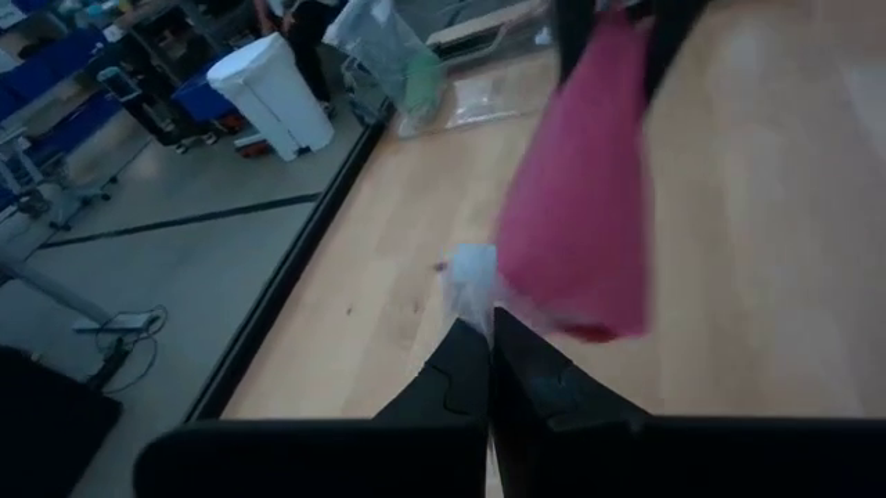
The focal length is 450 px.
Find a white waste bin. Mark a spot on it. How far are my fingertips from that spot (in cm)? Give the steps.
Where the fingertips would meet: at (487, 331), depth ≈ 11.0 cm
White waste bin: at (254, 76), depth ≈ 224.9 cm
Ahead = object depth - fingertip depth = 224.9 - 11.0 = 213.9 cm
Right of the fingertips ≈ -98.0 cm
Down from the fingertips ≈ -91.0 cm
Distance = sqrt(ahead^2 + right^2 + down^2) = sqrt(213.9^2 + (-98.0)^2 + (-91.0)^2) = 252.3 cm
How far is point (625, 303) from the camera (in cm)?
12.4
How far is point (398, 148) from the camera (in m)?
0.56
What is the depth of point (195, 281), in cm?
222.8
